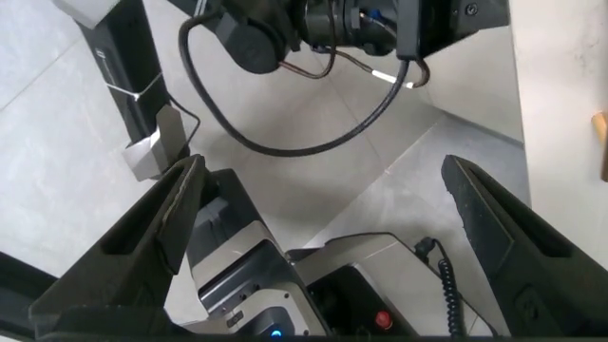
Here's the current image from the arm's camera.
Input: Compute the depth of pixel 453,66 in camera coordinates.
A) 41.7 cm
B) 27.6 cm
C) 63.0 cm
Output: C) 63.0 cm
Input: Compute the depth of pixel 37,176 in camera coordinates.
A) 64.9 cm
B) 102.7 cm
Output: A) 64.9 cm
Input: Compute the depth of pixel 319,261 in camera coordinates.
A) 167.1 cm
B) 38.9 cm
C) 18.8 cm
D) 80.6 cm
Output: D) 80.6 cm
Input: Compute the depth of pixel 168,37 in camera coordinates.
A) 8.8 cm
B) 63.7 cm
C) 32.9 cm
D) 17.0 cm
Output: B) 63.7 cm
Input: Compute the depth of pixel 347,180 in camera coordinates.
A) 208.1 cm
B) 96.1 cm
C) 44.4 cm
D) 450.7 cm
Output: B) 96.1 cm
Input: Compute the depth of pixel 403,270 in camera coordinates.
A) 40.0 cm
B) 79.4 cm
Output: B) 79.4 cm
